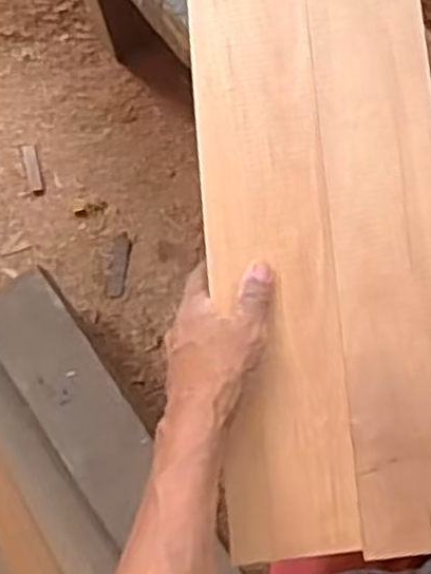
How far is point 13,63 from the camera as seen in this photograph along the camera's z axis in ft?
4.56

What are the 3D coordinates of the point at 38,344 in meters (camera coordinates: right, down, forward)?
(-0.247, 0.073, 1.186)

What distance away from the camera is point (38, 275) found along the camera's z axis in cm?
119.2

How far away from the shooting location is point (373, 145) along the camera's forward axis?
0.65 m

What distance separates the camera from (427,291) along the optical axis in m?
0.64

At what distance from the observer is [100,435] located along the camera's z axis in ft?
3.89

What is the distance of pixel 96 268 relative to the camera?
4.557 ft

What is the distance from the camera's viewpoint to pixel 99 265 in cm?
139.0

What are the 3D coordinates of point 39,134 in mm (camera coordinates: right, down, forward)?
(-311, -278, 1412)

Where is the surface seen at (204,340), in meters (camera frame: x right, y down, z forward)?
(-0.006, 0.038, 0.618)

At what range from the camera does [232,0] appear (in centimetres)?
65.7

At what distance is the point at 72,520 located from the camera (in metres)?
1.18
